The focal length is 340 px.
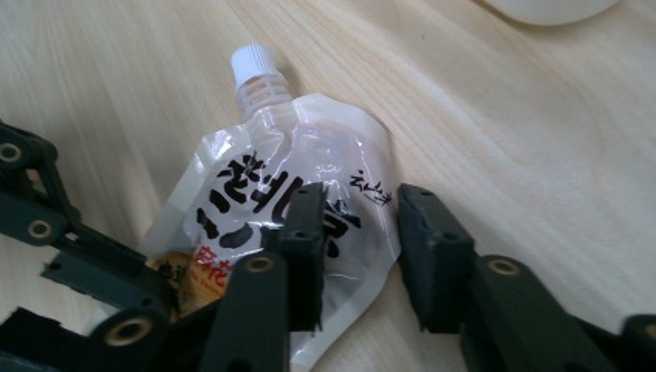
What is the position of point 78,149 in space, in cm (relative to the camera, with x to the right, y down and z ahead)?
(-13.5, -2.0, 18.1)

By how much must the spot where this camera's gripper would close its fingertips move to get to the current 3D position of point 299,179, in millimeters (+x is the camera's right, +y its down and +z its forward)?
(-19, -9, 7)

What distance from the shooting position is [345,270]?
0.347 ft

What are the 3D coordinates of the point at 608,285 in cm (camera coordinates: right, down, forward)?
(7.6, 2.7, 9.0)

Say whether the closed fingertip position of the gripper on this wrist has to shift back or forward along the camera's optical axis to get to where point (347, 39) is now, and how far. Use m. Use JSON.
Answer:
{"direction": "forward", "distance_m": 0.030}

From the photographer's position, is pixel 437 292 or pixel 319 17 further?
pixel 319 17

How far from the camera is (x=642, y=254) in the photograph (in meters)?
0.09

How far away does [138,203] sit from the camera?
6.10 inches

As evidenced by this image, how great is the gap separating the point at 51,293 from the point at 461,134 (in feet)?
0.64

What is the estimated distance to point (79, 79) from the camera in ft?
0.65

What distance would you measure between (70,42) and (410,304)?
255 millimetres

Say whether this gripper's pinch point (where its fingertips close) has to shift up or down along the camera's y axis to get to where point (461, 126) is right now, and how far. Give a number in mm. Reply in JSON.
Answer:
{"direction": "up", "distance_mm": 27}

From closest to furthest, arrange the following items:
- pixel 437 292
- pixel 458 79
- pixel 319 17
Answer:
pixel 437 292 < pixel 458 79 < pixel 319 17

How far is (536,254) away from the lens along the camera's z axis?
9.7cm

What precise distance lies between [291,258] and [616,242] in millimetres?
90

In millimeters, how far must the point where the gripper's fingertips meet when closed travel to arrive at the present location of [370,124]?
30

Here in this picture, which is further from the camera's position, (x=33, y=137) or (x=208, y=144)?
(x=208, y=144)

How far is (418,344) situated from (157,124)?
151 millimetres

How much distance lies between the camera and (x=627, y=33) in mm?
106

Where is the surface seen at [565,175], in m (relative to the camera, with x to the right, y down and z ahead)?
(0.072, -0.003, 0.101)

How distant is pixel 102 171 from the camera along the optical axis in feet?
0.56

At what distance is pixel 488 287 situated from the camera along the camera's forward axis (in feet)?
0.20

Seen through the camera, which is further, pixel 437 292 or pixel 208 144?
pixel 208 144

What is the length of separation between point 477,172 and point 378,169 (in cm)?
3.2

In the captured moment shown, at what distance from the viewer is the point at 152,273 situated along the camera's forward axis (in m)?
0.12

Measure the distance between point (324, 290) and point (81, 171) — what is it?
15.2 cm

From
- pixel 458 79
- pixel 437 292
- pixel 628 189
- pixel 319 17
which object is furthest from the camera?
pixel 319 17
